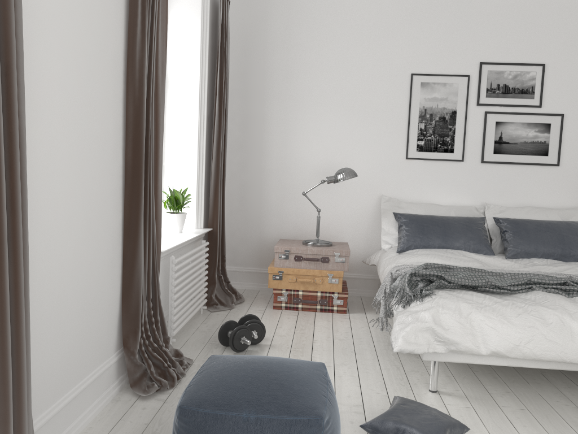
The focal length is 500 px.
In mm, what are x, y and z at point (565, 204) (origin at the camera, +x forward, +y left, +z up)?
(4766, -2631, 116)

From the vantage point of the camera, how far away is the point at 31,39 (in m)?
1.74

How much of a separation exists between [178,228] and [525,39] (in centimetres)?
361

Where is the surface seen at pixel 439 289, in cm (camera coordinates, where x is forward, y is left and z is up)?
(303, -91, -44)

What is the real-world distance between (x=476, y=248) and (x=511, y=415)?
72.9 inches

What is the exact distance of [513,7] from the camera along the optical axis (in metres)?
4.66

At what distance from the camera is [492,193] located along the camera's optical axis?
4808 mm

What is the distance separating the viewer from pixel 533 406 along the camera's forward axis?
2670 mm

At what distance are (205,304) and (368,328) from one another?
1.44 metres

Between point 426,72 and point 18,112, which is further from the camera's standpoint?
point 426,72

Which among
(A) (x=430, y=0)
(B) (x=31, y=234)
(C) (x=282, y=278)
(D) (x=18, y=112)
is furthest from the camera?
(A) (x=430, y=0)

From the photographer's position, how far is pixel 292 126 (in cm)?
490

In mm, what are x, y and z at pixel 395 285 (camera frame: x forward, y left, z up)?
(3282, -698, -446)

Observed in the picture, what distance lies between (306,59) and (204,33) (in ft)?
3.70

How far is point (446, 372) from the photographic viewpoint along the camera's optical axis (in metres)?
3.08

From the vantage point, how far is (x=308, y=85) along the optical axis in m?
4.86

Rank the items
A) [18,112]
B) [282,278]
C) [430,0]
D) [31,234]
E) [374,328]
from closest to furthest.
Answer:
[18,112] → [31,234] → [374,328] → [282,278] → [430,0]

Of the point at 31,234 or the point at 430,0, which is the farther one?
the point at 430,0

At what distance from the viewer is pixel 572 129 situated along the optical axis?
4.71 metres

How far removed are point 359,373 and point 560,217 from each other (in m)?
2.67

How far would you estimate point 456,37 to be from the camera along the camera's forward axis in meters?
4.72

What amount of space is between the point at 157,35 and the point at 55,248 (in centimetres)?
140

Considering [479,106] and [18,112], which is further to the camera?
[479,106]
